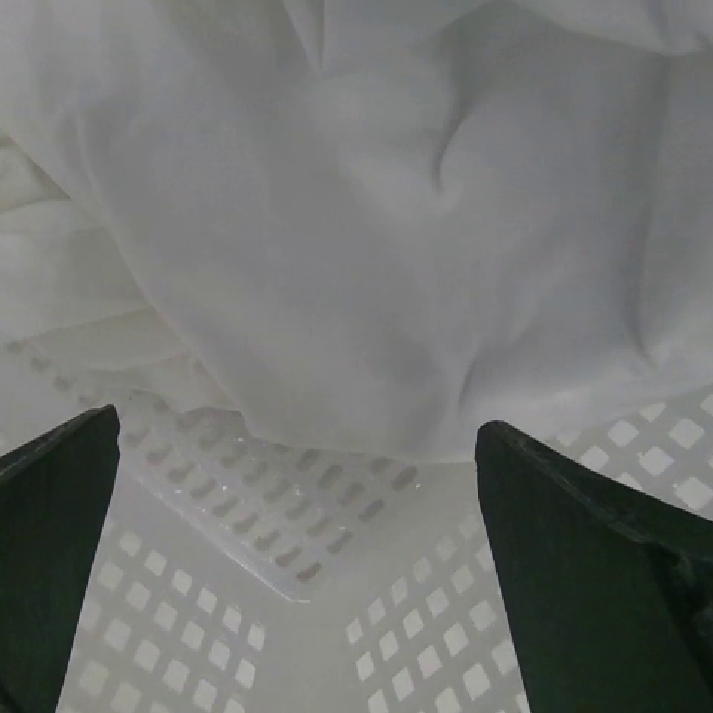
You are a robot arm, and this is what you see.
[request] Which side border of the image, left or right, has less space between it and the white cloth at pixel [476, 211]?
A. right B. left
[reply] A
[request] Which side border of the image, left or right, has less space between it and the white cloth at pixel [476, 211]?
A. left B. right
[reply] B
